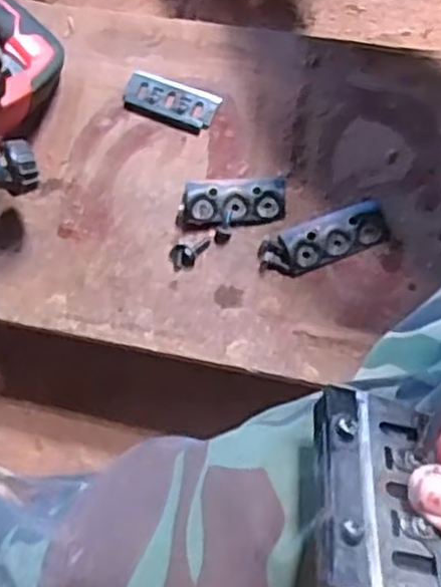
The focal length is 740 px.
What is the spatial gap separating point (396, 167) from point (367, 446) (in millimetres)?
331

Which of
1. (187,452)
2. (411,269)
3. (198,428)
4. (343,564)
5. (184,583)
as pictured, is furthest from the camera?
(198,428)

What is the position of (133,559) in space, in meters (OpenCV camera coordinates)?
(-0.035, 0.105, 0.309)

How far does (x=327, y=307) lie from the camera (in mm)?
572

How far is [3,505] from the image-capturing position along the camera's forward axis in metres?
0.398

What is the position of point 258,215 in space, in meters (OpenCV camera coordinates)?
(0.030, -0.062, 0.579)

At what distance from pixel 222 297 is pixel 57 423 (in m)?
0.202

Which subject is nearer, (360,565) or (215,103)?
(360,565)

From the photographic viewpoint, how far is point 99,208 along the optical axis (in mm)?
596

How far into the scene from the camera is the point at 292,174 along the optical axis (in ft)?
1.917

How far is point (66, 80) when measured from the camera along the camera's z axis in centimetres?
61.7

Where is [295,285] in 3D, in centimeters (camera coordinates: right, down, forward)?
(5.8, -0.7, 57.4)

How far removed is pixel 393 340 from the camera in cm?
49.7

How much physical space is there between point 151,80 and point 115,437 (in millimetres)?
309

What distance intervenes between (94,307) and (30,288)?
0.055 m

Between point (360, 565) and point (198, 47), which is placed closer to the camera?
point (360, 565)

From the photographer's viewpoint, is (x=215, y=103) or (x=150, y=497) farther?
(x=215, y=103)

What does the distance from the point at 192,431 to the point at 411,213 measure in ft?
0.857

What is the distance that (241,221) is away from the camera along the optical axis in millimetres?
580

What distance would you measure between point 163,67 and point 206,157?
0.293ft

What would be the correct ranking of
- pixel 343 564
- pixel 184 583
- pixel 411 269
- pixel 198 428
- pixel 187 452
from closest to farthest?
1. pixel 343 564
2. pixel 184 583
3. pixel 187 452
4. pixel 411 269
5. pixel 198 428

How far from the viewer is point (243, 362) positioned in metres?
0.569

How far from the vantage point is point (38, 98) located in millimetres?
582
